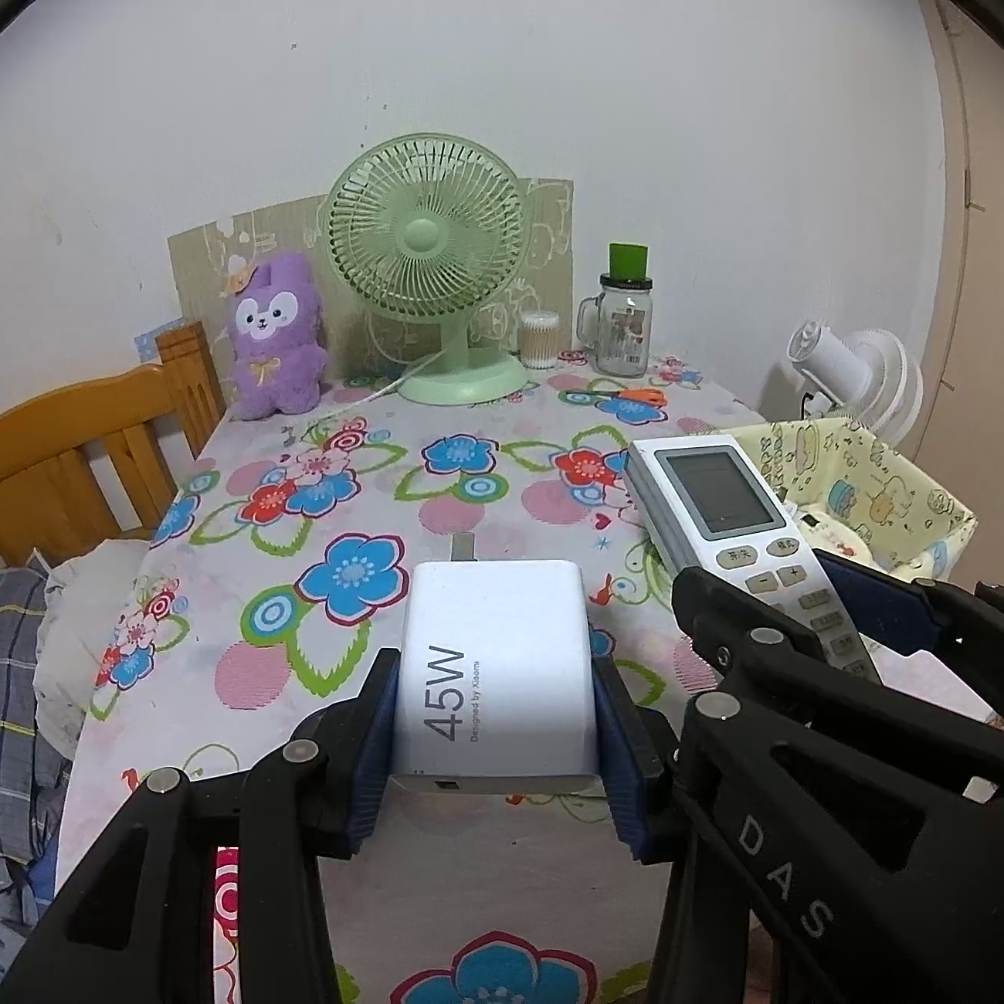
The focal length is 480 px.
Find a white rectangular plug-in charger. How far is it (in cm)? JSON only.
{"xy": [496, 688], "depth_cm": 10.0}
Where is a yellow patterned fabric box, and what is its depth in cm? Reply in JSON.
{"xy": [827, 465], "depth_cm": 32.1}
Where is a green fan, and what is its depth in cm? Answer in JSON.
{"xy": [429, 218], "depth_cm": 37.6}
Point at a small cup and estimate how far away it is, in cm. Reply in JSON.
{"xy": [540, 326], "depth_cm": 60.8}
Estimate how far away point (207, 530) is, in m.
0.385
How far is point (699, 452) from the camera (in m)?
0.151
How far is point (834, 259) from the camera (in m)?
0.661
